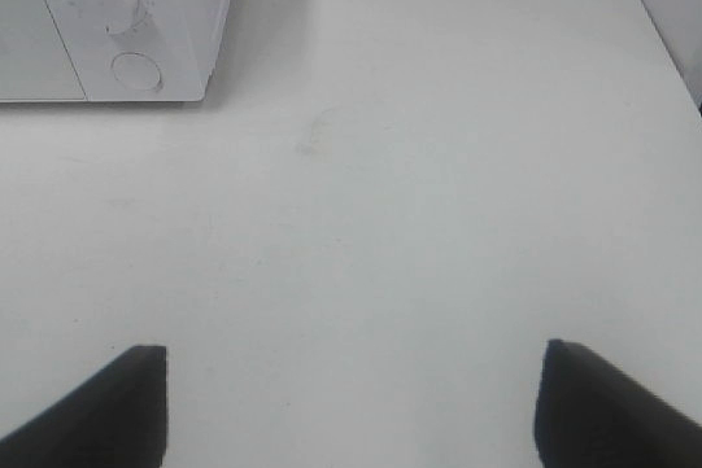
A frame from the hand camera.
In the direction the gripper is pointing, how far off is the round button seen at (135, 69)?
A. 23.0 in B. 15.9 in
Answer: B.
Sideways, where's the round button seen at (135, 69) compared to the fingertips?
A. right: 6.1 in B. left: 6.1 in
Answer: B.
